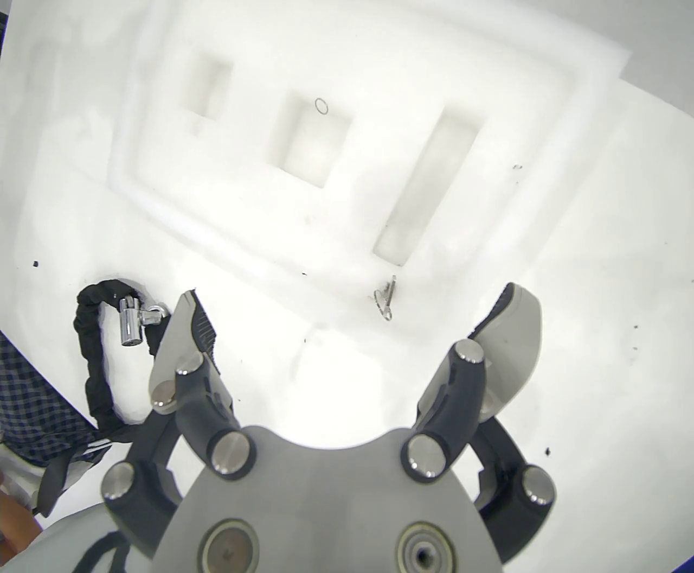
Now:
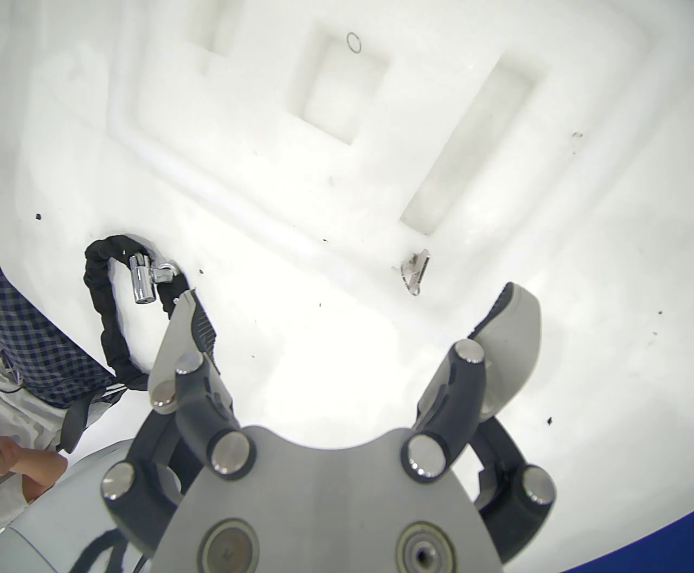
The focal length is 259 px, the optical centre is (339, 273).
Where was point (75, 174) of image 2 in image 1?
[75, 223]
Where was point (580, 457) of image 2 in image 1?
[585, 489]
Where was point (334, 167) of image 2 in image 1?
[310, 208]
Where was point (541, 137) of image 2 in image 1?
[486, 172]
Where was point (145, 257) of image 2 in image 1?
[135, 299]
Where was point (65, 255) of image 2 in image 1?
[57, 301]
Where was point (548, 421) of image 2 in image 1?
[546, 452]
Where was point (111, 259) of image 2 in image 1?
[102, 303]
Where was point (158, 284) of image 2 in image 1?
[146, 326]
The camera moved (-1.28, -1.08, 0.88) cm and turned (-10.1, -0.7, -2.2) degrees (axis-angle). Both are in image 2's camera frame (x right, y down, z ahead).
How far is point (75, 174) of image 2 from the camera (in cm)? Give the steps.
In image 1: (75, 223)
Lens distortion: too large to triangulate
Depth ≈ 27.9 cm
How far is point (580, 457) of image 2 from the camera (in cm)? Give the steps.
In image 1: (585, 489)
Lens distortion: too large to triangulate
Depth ≈ 20.3 cm
